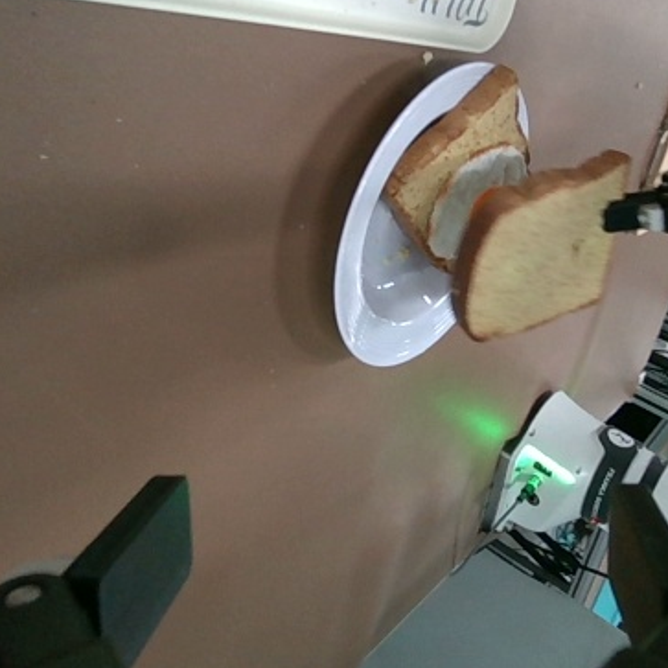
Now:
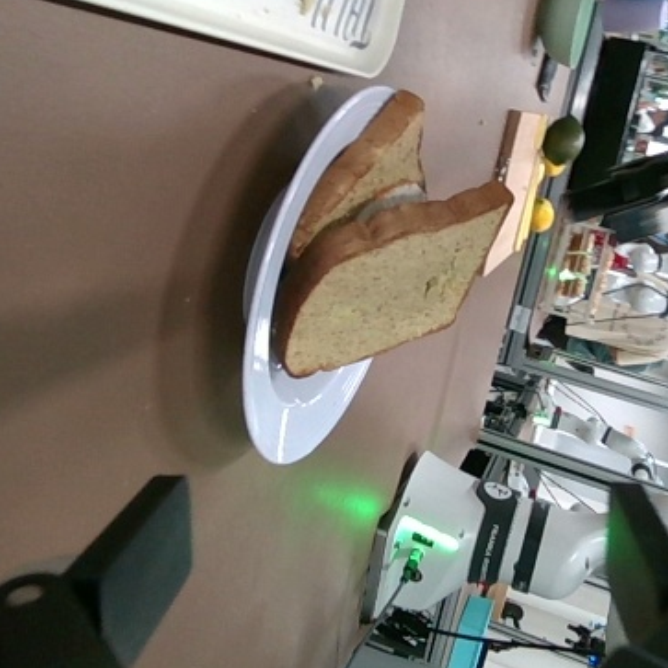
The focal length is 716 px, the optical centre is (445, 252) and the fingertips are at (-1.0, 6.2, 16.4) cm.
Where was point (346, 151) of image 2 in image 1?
[444, 117]
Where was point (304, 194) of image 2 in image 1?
[396, 151]
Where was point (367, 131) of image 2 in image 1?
[464, 101]
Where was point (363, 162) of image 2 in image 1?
[457, 127]
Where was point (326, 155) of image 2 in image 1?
[418, 121]
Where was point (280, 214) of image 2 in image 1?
[370, 166]
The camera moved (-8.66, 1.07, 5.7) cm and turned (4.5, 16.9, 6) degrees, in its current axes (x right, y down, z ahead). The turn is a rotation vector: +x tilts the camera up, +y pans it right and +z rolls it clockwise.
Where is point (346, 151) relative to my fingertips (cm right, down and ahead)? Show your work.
Match in image 1: (444, 117)
Lens distortion: small
Corrected for the turn = (444, 117) rotated by (-4.5, -16.9, -6) degrees = (216, 182)
Shift in x = 216 - 346 = -130 px
Pixels from centre = 216 - 445 = -229 px
Depth = (focal length * move right - pixels from centre * move ahead) / shift = (716 * (-8.66) - (-229) * 5.7) / (-130) = (-6200.56 - (-1305.3)) / (-130) = -4895.26 / (-130) = 37.7 cm
Right of the camera = (x - centre x) * depth / focal length = (346 - 445) * 37.7 / 716 = -5.2 cm
Down from the camera = (y - centre y) * depth / focal length = (151 - 252) * 37.7 / 716 = -5.3 cm
Offset = (right, down, depth) - fingertips = (-5.2, -5.3, 37.7) - (-1.0, 6.2, 16.4) = (-4.2, -11.5, 21.3) cm
Between the fingers? no
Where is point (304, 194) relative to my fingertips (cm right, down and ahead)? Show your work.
Match in image 1: (396, 151)
Lens distortion: small
Corrected for the turn = (396, 151) rotated by (-4.5, -16.9, -6) degrees = (166, 221)
Shift in x = 166 - 304 = -138 px
Pixels from centre = 166 - 445 = -279 px
Depth = (focal length * move right - pixels from centre * move ahead) / shift = (716 * (-8.66) - (-279) * 5.7) / (-138) = (-6200.56 - (-1590.3)) / (-138) = -4610.26 / (-138) = 33.4 cm
Right of the camera = (x - centre x) * depth / focal length = (304 - 445) * 33.4 / 716 = -6.6 cm
Down from the camera = (y - centre y) * depth / focal length = (194 - 252) * 33.4 / 716 = -2.7 cm
Offset = (right, down, depth) - fingertips = (-6.6, -2.7, 33.4) - (-1.0, 6.2, 16.4) = (-5.6, -8.9, 17.0) cm
Between the fingers? no
